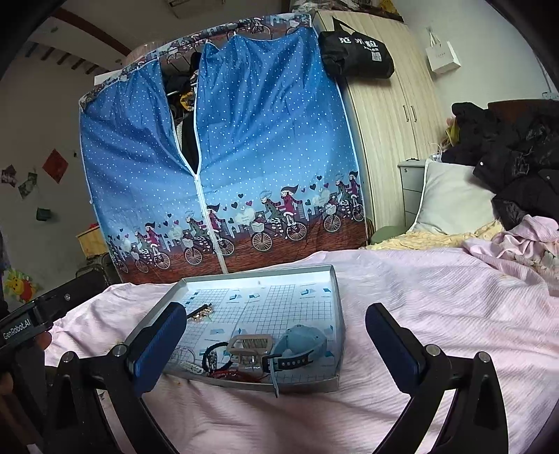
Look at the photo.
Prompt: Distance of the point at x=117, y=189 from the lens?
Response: I'd say 927 mm.

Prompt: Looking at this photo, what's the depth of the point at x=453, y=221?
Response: The depth is 496 mm.

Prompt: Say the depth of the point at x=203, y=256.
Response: About 1057 mm from the camera.

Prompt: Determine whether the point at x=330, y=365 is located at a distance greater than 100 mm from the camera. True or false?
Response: True

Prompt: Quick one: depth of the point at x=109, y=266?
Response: Around 1105 mm.

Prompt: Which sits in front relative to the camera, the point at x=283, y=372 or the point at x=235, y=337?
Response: Looks like the point at x=283, y=372.

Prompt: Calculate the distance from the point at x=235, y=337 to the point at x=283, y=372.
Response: Around 85 mm, point to point.

